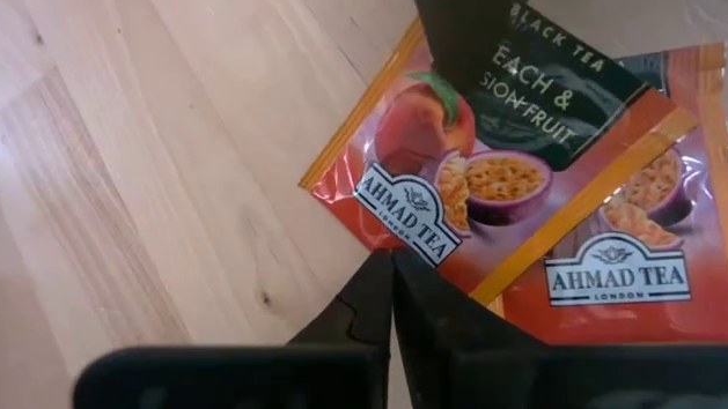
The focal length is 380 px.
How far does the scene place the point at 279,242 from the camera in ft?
0.393

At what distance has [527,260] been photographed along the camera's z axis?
9.8 cm

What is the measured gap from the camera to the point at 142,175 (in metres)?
0.133

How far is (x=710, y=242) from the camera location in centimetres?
9.4

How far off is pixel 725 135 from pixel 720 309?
0.146ft

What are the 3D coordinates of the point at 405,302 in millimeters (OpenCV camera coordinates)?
(9, 22, 85)

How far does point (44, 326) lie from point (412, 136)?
14.6 centimetres

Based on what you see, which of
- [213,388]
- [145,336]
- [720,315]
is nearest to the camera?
[213,388]

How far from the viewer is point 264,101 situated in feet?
0.419

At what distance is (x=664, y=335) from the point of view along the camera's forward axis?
93 millimetres

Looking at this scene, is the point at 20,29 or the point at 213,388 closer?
the point at 213,388

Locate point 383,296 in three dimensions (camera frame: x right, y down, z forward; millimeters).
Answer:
(4, 18, 73)

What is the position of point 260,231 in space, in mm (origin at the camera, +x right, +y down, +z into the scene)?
(-33, 9, 122)

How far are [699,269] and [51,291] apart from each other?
0.202 metres

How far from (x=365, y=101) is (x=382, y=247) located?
0.045m

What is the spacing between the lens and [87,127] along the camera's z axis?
0.141 metres

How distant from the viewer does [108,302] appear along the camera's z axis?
129mm

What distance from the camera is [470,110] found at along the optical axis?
98 mm

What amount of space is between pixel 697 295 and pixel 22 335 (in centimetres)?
21.2

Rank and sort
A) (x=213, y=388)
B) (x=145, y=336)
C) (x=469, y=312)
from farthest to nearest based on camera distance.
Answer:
(x=145, y=336) > (x=469, y=312) > (x=213, y=388)

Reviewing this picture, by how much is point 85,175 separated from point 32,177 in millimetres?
24

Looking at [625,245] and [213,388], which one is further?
[625,245]

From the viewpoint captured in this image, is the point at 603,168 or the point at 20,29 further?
the point at 20,29
